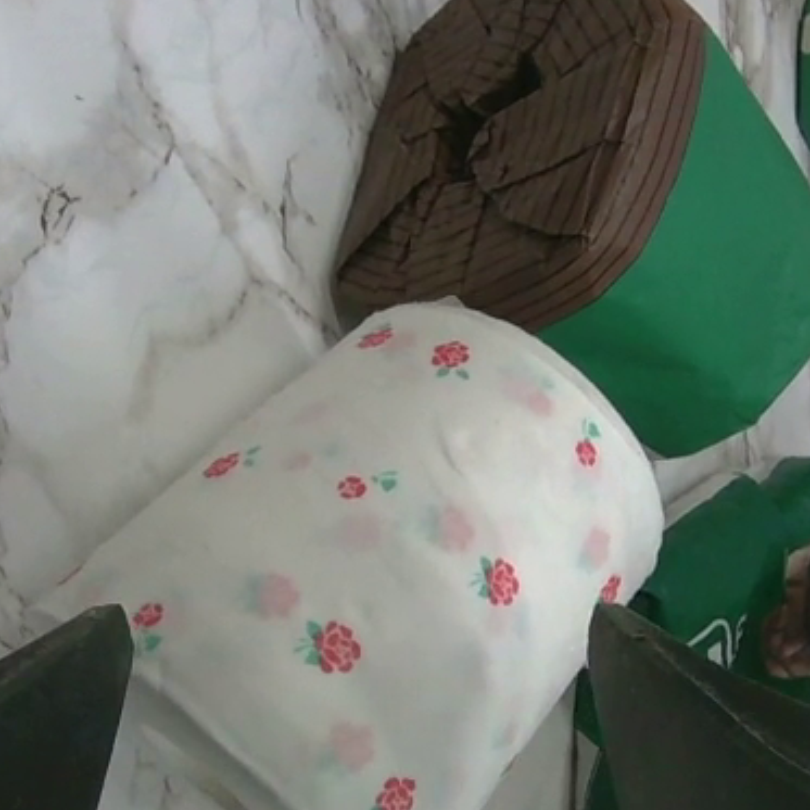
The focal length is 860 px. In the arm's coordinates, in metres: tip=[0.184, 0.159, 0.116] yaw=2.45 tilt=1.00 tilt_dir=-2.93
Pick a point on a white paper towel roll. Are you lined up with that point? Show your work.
White paper towel roll: at (361, 591)
Going straight down, the gripper lands at: (320, 611)
Gap right in the picture: about 0.008 m
Gap up in the picture: about 0.003 m
Picture right, in the arm's axes = (cos(yaw), sin(yaw)) = (cos(2.45), sin(2.45)) = (-0.770, 0.638)
Picture up, in the arm's axes = (-sin(yaw), cos(yaw)) = (-0.638, -0.770)
Move = gap right * picture right + gap up * picture up = 0.008 * (-0.770, 0.638) + 0.003 * (-0.638, -0.770) = (-0.008, 0.003) m
Target = tip + move = (0.184, 0.159) + (-0.008, 0.003) = (0.176, 0.162) m
Length of the move = sqrt((-0.008)^2 + 0.003^2) = 0.009 m
Lined up (within 0.02 m)? 0.009 < 0.02, so yes
